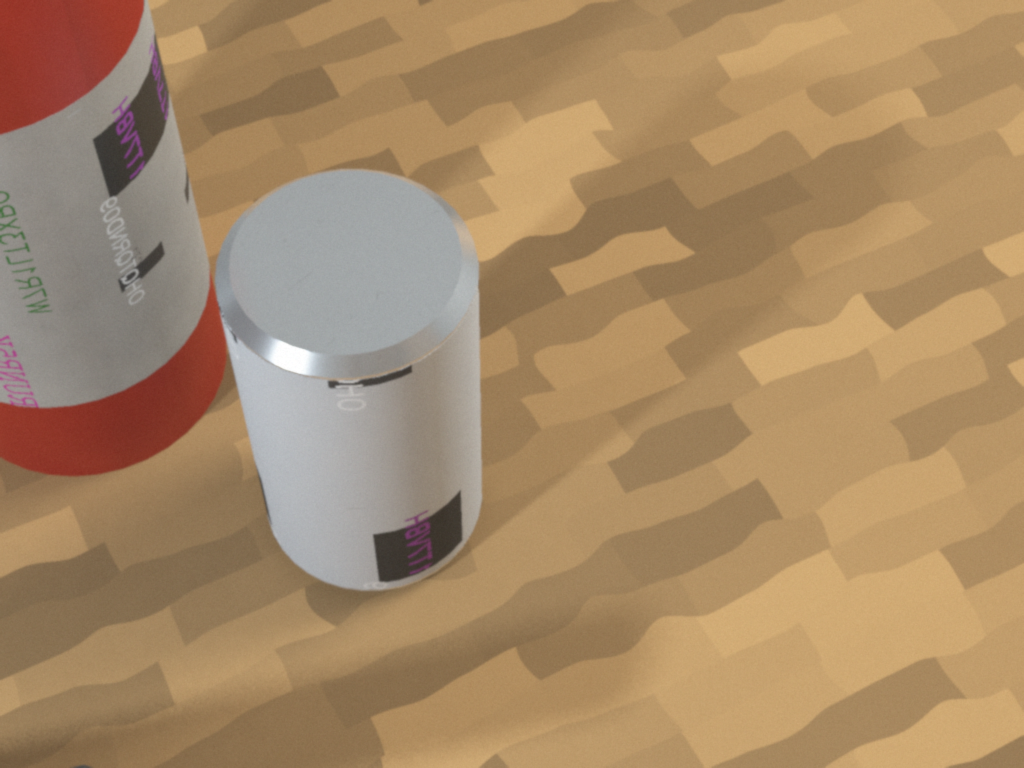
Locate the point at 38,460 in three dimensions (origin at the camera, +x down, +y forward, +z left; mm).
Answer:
(24, 519, 146)

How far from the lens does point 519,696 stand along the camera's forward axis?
48.6 centimetres

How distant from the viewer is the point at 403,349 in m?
0.41

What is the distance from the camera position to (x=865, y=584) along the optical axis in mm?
507

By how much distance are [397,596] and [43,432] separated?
0.12 m

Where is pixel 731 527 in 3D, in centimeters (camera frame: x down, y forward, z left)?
(4.4, 51.7, -6.7)

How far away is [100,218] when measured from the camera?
437 mm

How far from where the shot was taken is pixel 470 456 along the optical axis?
0.47 m

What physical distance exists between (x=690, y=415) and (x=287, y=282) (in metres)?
0.17

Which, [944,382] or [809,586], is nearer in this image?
[809,586]

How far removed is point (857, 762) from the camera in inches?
18.74

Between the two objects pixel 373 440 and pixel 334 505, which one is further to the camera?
pixel 334 505

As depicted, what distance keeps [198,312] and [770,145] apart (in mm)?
219

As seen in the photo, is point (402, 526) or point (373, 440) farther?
point (402, 526)

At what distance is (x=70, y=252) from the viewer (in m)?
0.44

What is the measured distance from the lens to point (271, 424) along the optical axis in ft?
1.43

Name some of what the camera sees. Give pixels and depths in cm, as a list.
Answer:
- can (358, 372): 40.5 cm

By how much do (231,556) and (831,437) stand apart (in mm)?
192
